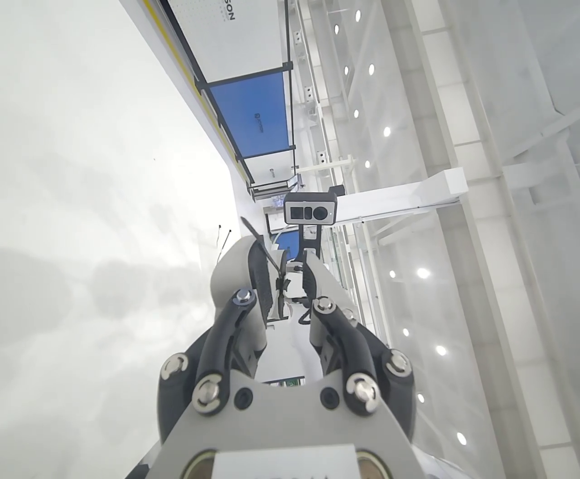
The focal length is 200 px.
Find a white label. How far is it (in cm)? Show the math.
Pixel: (323, 461)
Opposite edges: (214, 461), (356, 461)
Span in pixels = 356 - 214 = 142 px
Real span: about 3.4 cm
Depth = focal length * real span / span in pixels = 200 * 3.4 / 142 = 4.8 cm
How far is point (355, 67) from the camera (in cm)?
405.6
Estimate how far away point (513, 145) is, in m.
2.21
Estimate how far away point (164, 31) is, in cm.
161.6
